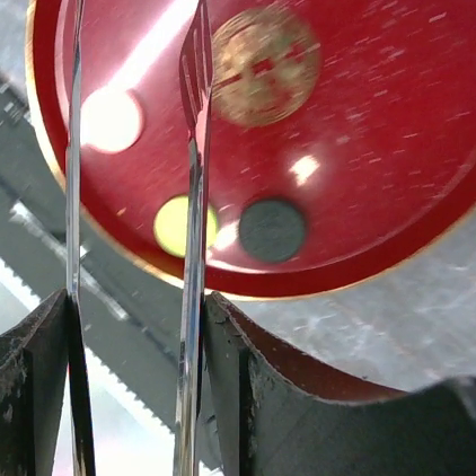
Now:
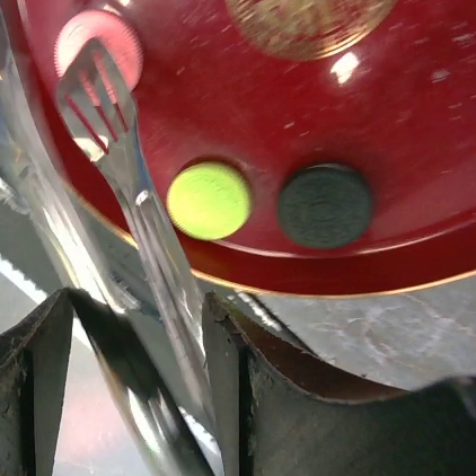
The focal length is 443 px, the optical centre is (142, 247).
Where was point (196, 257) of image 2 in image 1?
[176, 271]
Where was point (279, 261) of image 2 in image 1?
[239, 275]
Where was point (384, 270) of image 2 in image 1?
[315, 279]
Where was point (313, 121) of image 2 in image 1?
[261, 168]
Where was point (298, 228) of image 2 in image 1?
[252, 245]
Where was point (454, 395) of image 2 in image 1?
on the gripper
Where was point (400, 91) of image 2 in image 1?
[318, 149]
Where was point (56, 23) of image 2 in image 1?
[83, 92]
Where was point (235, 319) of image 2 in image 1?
on the gripper
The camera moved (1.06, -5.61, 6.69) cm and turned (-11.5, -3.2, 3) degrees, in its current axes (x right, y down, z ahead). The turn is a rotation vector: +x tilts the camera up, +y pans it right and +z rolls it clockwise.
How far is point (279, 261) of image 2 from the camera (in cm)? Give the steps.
Match in image 1: (239, 275)
Lens distortion: small
Without the rotation = (239, 275) rotated by (11.5, 3.2, -3) degrees = (265, 180)
Shift in y = 180 - 261 = -81 px
Pixels from centre = 180 - 247 = -67 px
Depth = (focal length * move down - pixels from centre * move ahead) / shift = (443 * (-5.61) - (-67) * 6.69) / (-81) = (-2485.23 - (-448.23)) / (-81) = -2037 / (-81) = 25.1 cm
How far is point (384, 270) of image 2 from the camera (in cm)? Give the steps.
Match in image 1: (315, 279)
Lens distortion: small
Without the rotation = (315, 279) rotated by (11.5, 3.2, -3) degrees = (345, 179)
Shift in y = 179 - 270 = -91 px
Pixels from centre = 179 - 247 = -68 px
Depth = (focal length * move down - pixels from centre * move ahead) / shift = (443 * (-5.61) - (-68) * 6.69) / (-91) = (-2485.23 - (-454.92)) / (-91) = -2030.31 / (-91) = 22.3 cm
